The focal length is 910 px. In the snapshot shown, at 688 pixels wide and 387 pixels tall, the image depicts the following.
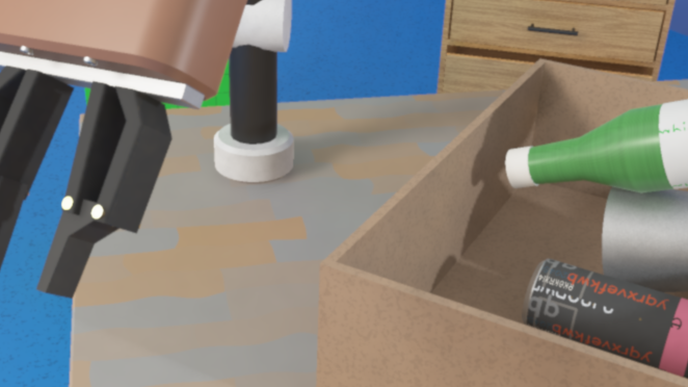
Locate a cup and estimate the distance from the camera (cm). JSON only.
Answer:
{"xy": [683, 240], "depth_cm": 62.6}

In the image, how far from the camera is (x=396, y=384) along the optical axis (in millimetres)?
528

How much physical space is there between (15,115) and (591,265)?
52.5cm

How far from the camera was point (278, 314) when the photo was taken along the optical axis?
0.67 meters

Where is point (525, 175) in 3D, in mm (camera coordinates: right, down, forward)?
(135, -13, 681)

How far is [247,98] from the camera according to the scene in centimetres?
82.4

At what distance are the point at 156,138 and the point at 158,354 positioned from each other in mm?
339

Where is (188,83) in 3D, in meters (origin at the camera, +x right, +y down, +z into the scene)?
(-0.054, -0.038, 0.318)

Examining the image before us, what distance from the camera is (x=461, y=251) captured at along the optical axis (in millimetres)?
748

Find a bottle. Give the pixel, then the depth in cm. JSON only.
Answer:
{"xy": [675, 145], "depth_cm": 60.9}

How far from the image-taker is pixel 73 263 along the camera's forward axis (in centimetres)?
32.6

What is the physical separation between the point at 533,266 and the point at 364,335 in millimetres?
259

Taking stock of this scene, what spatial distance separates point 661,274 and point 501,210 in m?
0.20

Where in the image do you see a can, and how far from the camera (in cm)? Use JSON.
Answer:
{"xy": [629, 320], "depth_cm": 60.9}

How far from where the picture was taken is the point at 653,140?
24.26 inches

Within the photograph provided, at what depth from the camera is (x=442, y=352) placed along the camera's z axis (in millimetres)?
501

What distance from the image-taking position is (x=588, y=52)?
2172 millimetres
